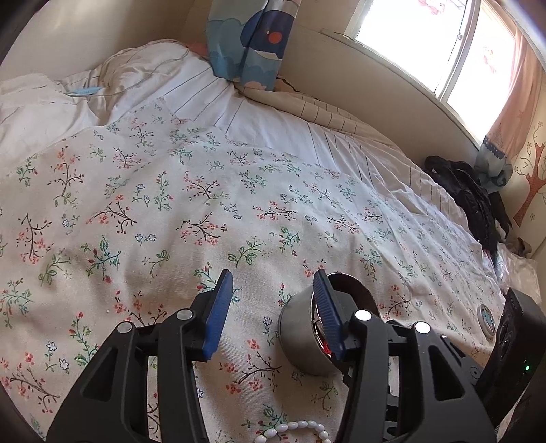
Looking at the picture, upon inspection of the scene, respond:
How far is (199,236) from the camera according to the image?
0.672ft

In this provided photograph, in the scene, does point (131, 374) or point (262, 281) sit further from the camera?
point (262, 281)

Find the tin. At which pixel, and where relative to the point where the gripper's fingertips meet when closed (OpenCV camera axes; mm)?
[300,344], offset (24, 65, 19)

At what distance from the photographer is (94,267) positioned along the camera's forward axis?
0.14m

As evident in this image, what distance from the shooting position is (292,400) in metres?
0.13

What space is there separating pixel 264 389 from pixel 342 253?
0.20m

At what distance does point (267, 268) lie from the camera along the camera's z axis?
211 millimetres

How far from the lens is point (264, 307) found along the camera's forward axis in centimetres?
18.3

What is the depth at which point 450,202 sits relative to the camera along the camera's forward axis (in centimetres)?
62.5

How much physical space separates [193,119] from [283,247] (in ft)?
1.29

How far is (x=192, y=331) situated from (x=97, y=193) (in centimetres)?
24.4

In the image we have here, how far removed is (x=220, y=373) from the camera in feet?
0.41

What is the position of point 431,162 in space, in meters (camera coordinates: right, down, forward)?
(0.862, -0.320, 0.858)

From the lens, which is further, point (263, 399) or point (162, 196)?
point (162, 196)

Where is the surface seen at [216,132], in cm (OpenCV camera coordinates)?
(-11.9, -19.4, 41.6)

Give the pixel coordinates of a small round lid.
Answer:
(486, 319)

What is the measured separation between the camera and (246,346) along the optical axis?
5.72 inches

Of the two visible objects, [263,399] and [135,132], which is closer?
[263,399]

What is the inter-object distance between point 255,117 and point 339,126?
0.34 m
